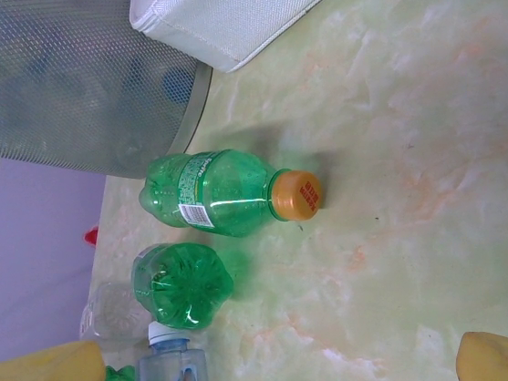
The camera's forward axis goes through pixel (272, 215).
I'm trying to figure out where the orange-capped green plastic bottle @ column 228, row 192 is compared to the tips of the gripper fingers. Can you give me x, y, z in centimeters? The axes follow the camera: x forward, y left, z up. (13.1, 3.0, 5.1)
